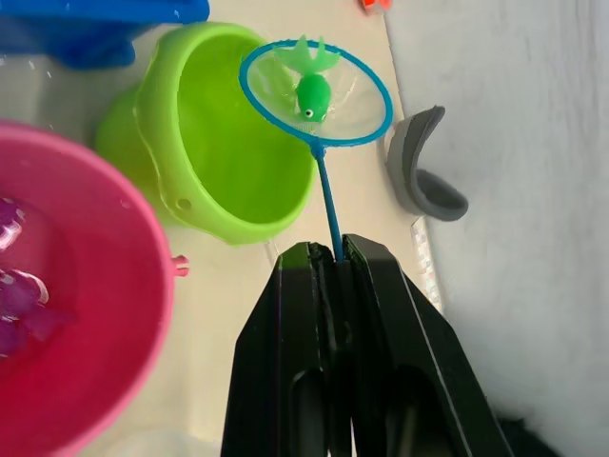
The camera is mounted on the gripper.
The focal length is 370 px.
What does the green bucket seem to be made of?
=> It seems to be made of plastic.
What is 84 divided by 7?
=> 84 divided by 7 is 12.
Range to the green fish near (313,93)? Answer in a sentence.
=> It's about 6.6 in away.
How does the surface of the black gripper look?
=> Smooth and glossy
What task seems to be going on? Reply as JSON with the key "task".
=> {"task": "scooping up a toy fish with a net"}
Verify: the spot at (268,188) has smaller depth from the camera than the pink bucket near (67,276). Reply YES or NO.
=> NO
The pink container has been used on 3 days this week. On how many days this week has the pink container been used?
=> 3 days
